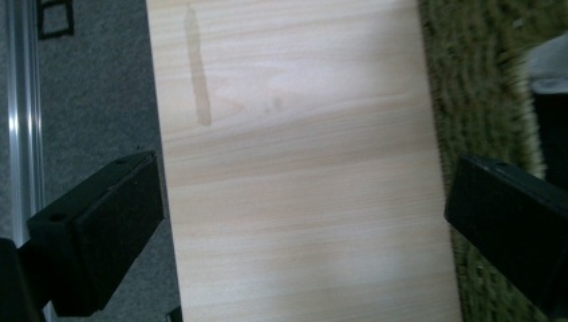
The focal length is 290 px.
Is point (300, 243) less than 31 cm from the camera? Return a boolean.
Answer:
True
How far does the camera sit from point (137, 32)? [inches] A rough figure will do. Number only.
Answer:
35
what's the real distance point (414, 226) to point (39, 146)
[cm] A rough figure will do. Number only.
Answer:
106
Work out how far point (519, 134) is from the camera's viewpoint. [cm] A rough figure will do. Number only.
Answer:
13
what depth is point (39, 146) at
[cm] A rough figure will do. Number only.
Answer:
86
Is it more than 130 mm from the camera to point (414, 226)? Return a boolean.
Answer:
True
